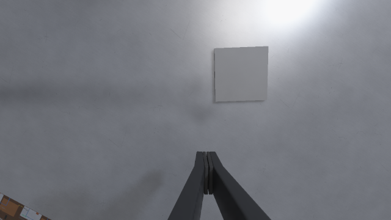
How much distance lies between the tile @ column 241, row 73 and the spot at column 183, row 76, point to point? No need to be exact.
3 inches
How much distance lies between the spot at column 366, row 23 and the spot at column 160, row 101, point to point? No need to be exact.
11 inches
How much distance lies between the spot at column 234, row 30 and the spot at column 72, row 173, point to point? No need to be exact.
12 inches
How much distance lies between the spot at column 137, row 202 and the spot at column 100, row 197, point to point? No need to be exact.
2 inches
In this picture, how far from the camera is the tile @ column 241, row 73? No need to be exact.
8 inches
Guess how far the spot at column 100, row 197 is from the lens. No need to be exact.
9 inches
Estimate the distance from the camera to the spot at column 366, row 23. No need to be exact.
8 inches
